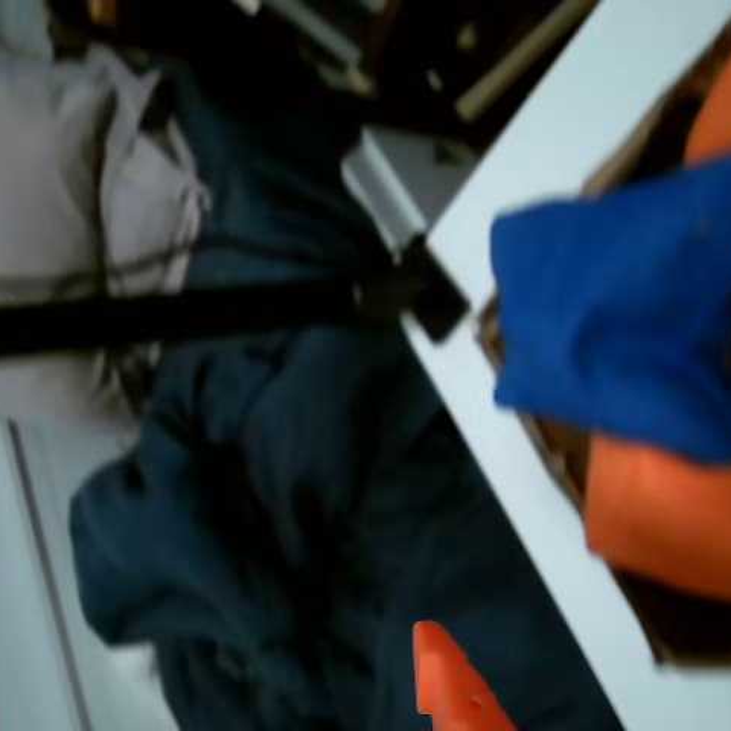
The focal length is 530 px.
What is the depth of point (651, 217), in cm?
12.7
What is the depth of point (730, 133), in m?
0.118
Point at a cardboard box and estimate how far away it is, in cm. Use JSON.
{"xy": [553, 442], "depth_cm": 18.9}
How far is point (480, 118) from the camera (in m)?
0.625
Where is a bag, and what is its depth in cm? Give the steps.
Pixel: (628, 320)
Opposite edges: (616, 438), (636, 184)
Apparent span = sqrt((636 - 616)**2 + (438 - 184)**2) = 255 px
Physical span ~ 6.6 cm
Distance from the camera = focal length * physical span / apparent span = 530 * 6.6 / 255 = 13.7 cm
